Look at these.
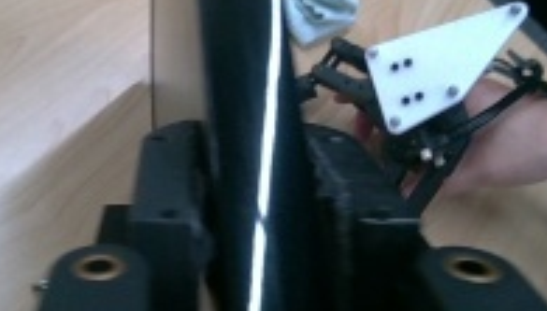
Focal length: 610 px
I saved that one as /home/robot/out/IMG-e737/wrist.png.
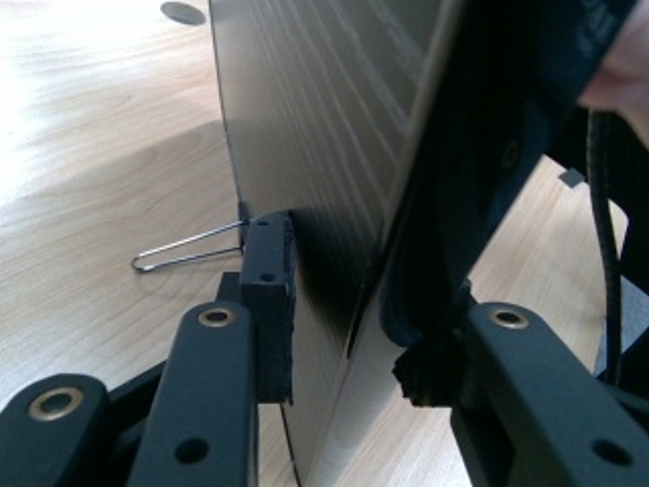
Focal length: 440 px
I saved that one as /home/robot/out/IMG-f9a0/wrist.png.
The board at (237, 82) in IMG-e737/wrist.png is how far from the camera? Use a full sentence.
The camera sees the board at (237, 82) in IMG-e737/wrist.png at a depth of 8.7 cm.
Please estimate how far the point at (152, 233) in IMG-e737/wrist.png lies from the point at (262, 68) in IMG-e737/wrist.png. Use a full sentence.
The estimated distance from the point at (262, 68) in IMG-e737/wrist.png to the point at (152, 233) in IMG-e737/wrist.png is 2.8 cm.
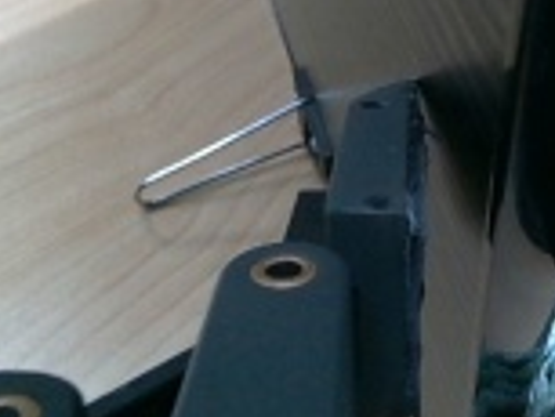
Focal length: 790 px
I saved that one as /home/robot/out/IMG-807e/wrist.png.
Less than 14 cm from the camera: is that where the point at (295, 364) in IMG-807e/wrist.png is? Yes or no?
yes
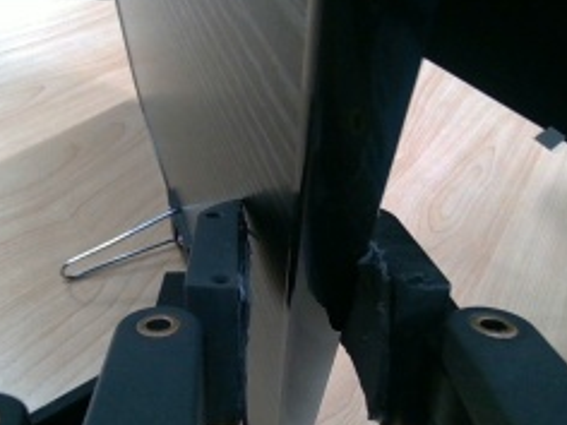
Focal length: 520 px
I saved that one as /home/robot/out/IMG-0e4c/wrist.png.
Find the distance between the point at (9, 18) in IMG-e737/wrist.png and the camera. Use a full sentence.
The depth of the point at (9, 18) in IMG-e737/wrist.png is 38.9 cm.
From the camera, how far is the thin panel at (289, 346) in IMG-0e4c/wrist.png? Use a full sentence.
The scene depth at the thin panel at (289, 346) in IMG-0e4c/wrist.png is 11.7 cm.
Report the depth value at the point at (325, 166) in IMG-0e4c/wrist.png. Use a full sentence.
Along the camera's viewing axis, the point at (325, 166) in IMG-0e4c/wrist.png is 7.9 cm out.
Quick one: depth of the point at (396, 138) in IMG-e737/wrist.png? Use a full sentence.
The point at (396, 138) in IMG-e737/wrist.png lies at roughly 35.4 cm from the camera.
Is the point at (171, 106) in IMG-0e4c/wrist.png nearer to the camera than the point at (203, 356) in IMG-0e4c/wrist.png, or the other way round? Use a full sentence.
Between the point at (203, 356) in IMG-0e4c/wrist.png and the point at (171, 106) in IMG-0e4c/wrist.png, the one closer to the camera is the point at (203, 356) in IMG-0e4c/wrist.png.
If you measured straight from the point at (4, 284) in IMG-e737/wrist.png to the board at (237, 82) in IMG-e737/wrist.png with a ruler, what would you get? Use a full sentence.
The direct distance between the point at (4, 284) in IMG-e737/wrist.png and the board at (237, 82) in IMG-e737/wrist.png works out to 28.5 cm.
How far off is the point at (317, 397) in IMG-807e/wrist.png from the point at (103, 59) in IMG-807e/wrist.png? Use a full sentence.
The distance of the point at (103, 59) in IMG-807e/wrist.png from the point at (317, 397) in IMG-807e/wrist.png is about 29.1 cm.
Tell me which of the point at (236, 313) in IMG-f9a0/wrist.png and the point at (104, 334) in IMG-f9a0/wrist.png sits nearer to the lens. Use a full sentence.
Of the point at (236, 313) in IMG-f9a0/wrist.png and the point at (104, 334) in IMG-f9a0/wrist.png, the camera is closer to the point at (236, 313) in IMG-f9a0/wrist.png.
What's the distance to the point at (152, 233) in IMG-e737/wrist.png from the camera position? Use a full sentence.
The distance between the lens and the point at (152, 233) in IMG-e737/wrist.png is 8.0 cm.
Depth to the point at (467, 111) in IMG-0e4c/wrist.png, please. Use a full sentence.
The estimated depth of the point at (467, 111) in IMG-0e4c/wrist.png from the camera is 56.6 cm.
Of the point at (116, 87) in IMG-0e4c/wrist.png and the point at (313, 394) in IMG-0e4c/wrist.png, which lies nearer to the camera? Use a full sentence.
Measured from the camera, the closer of the point at (116, 87) in IMG-0e4c/wrist.png and the point at (313, 394) in IMG-0e4c/wrist.png is the point at (313, 394) in IMG-0e4c/wrist.png.
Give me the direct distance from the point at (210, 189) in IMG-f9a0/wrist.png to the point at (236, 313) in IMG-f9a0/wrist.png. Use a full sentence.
Between the point at (210, 189) in IMG-f9a0/wrist.png and the point at (236, 313) in IMG-f9a0/wrist.png, the distance is 25.6 cm.
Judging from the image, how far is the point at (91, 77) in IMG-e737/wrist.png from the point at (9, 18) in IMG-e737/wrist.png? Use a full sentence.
The point at (91, 77) in IMG-e737/wrist.png and the point at (9, 18) in IMG-e737/wrist.png sit about 6.8 cm from each other.
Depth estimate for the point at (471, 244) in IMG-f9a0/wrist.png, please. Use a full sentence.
The point at (471, 244) in IMG-f9a0/wrist.png sits 6.3 cm from the camera.
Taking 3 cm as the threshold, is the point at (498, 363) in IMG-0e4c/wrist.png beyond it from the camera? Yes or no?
yes
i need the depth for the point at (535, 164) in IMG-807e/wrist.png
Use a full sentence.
In camera coordinates, the point at (535, 164) in IMG-807e/wrist.png has a depth of 8.6 cm.
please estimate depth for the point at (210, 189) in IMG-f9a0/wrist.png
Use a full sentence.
The range from the camera to the point at (210, 189) in IMG-f9a0/wrist.png is 31.7 cm.
